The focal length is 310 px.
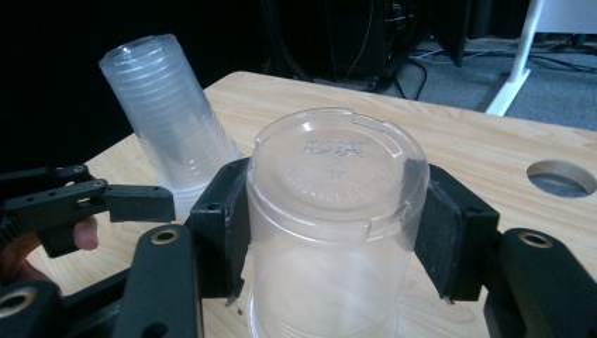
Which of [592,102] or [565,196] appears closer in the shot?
[565,196]

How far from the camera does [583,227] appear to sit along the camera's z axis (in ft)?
0.783

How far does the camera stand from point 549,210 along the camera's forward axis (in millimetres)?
255

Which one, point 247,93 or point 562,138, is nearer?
point 562,138

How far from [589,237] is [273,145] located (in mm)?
275

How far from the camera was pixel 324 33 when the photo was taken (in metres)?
1.390

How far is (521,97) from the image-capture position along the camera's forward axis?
1.365m

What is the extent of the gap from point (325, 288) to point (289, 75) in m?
1.600

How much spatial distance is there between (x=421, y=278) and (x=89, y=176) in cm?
24.6

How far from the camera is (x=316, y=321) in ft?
0.289

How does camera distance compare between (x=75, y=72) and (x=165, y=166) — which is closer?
(x=165, y=166)

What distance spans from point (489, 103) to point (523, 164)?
129.8 centimetres

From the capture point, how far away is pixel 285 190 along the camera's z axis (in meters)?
0.080

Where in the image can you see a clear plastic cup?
(331, 176)

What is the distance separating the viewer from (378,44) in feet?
4.869

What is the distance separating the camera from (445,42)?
1610 mm

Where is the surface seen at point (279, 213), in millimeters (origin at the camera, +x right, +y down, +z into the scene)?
(-4, 11, 75)

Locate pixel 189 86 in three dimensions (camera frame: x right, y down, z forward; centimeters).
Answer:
(-7.2, -5.5, 20.4)
